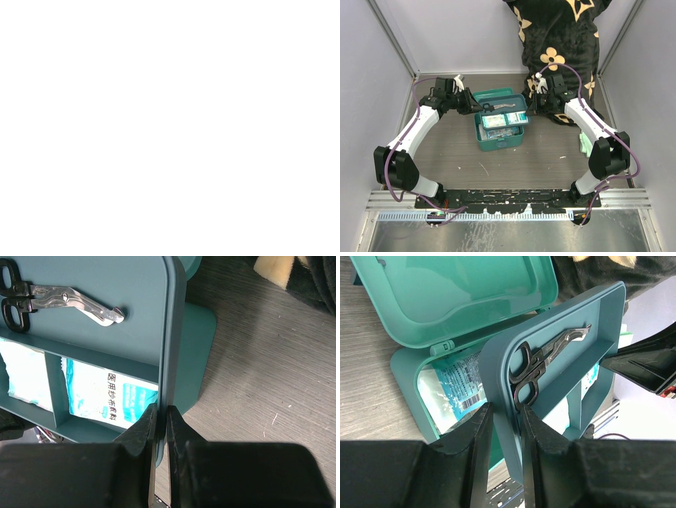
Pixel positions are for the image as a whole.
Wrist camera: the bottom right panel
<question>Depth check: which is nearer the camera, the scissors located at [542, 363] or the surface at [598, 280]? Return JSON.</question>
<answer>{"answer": "scissors located at [542, 363]"}</answer>
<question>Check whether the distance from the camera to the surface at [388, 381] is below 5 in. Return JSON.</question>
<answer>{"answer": false}</answer>
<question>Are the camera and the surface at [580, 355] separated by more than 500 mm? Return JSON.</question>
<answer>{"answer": false}</answer>
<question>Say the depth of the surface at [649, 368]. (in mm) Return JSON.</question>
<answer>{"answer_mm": 264}</answer>
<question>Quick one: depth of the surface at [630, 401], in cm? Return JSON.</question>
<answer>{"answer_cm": 79.1}</answer>
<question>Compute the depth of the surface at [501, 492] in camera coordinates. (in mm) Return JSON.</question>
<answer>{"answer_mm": 468}</answer>
